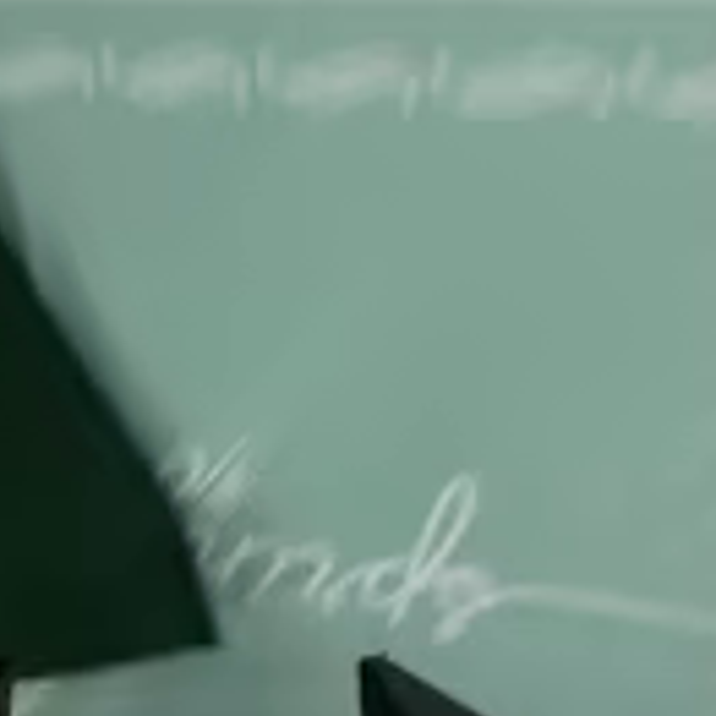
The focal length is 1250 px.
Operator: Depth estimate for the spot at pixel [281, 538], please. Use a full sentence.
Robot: The spot at pixel [281, 538] sits 31.1 centimeters from the camera.
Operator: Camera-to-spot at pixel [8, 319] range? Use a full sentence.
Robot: Relative to the camera, the spot at pixel [8, 319] sits at a depth of 30.1 centimeters.
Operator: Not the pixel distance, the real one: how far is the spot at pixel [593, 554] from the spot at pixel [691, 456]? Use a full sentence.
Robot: A straight line from the spot at pixel [593, 554] to the spot at pixel [691, 456] would be 3.3 centimeters long.
